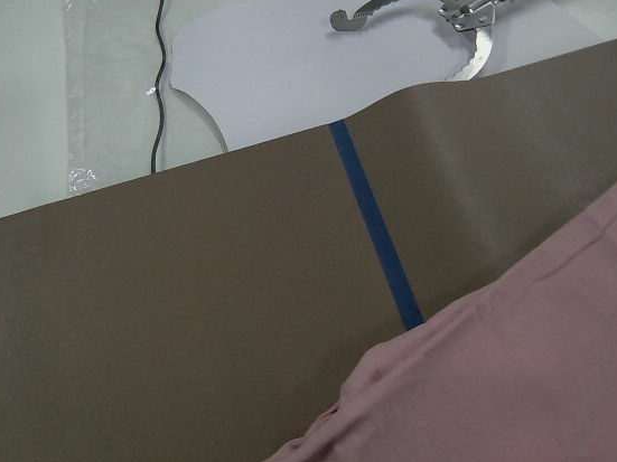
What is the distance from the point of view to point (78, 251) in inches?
11.98

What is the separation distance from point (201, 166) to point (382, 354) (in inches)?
6.23

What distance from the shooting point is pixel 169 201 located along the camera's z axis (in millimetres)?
313

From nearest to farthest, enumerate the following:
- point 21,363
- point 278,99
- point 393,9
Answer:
point 21,363 → point 278,99 → point 393,9

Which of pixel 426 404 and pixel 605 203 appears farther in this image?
pixel 605 203

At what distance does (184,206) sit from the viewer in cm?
31.0

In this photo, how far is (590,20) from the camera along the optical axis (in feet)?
1.597

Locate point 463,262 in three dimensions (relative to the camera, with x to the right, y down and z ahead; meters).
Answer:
(0.081, 0.016, 0.275)

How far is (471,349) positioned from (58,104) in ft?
1.495

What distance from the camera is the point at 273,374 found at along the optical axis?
26.0 cm

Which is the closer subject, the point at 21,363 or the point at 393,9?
the point at 21,363

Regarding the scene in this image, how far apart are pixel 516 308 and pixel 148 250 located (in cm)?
20.1

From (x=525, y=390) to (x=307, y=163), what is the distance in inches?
6.61

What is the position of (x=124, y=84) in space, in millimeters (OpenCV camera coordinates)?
(-183, -146, 512)

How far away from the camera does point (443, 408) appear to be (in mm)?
244

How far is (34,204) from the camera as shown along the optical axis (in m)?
0.459

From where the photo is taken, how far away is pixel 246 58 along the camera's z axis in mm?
504

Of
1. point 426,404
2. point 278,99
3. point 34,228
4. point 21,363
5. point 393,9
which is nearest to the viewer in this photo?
point 426,404

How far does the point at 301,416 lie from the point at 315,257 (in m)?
0.083

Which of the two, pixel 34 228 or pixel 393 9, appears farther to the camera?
pixel 393 9

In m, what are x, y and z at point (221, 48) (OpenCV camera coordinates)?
(-0.087, -0.182, 0.514)

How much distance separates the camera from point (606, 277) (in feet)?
0.866

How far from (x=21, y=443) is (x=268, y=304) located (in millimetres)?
141
